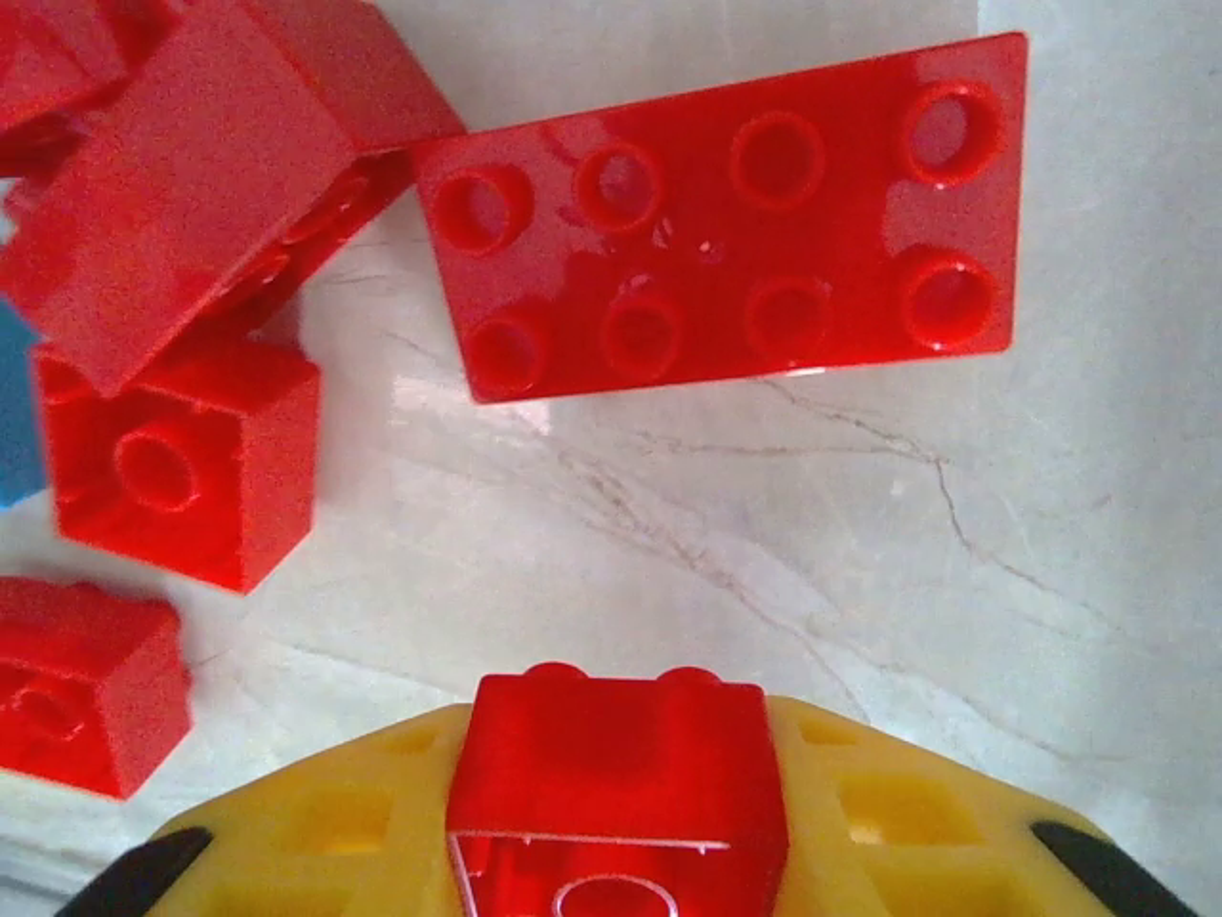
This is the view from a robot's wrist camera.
Operator: I'd like the real length of the red lego at (816, 218), please.
A: 23.8 cm
B: 46.9 cm
C: 12.0 cm
D: 6.1 cm
Robot: D
Operator: Depth estimate for the red lego at (816, 218), please.
A: 14.2 cm
B: 7.8 cm
Robot: B
Operator: How wide do my fingers need to spread to hold the red lego at (816, 218)?
Robot: 3.0 cm
